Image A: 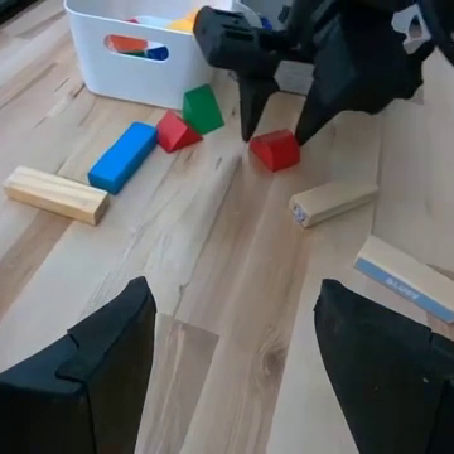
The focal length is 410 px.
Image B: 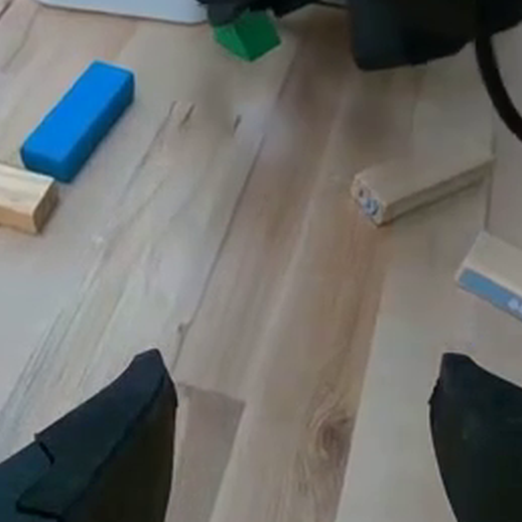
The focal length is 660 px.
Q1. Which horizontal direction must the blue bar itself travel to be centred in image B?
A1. Right.

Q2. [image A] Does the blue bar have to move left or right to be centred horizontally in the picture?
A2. Right.

